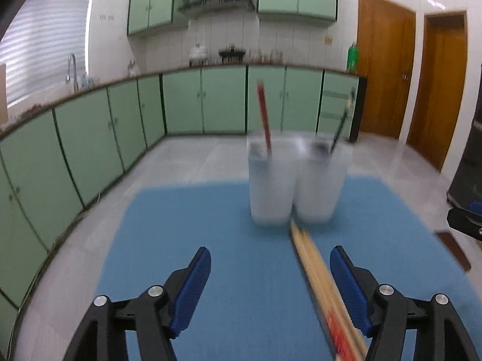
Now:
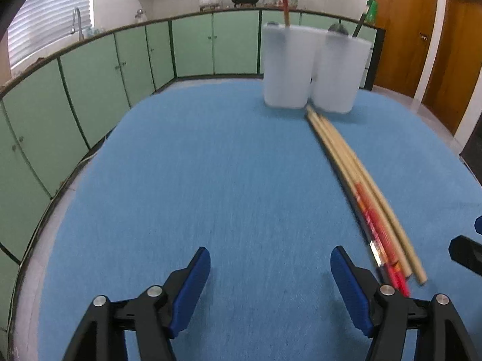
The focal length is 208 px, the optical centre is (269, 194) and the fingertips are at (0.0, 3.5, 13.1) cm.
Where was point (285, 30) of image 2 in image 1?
[267, 160]
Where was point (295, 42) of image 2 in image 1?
[278, 167]
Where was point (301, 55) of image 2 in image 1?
[284, 177]
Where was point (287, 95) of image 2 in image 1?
[271, 211]
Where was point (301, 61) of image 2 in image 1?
[284, 182]
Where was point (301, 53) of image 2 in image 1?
[284, 176]
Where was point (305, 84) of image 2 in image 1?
[289, 200]
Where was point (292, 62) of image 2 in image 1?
[276, 184]
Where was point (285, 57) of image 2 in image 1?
[269, 181]
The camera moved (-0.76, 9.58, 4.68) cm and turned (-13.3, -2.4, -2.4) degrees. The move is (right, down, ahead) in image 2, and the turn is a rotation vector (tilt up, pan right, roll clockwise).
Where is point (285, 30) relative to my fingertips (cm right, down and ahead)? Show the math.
Match in image 1: (267, 160)
Lens distortion: too large to triangulate
Estimated depth ≈ 19.2 cm
Right of the camera ≈ 1.8 cm
Down from the camera ≈ -19.7 cm
Offset = (right, down, depth) - fingertips = (1.8, -19.7, 19.2) - (0.0, 3.5, 13.1) = (1.8, -23.2, 6.1) cm
Would closing now pinch that exact spot? no
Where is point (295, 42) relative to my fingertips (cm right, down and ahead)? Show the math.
Match in image 1: (278, 167)
Lens distortion: too large to triangulate
Estimated depth ≈ 20.4 cm
Right of the camera ≈ 3.2 cm
Down from the camera ≈ -18.8 cm
Offset = (right, down, depth) - fingertips = (3.2, -18.8, 20.4) - (0.0, 3.5, 13.1) = (3.2, -22.3, 7.3) cm
Would closing now pinch that exact spot? no
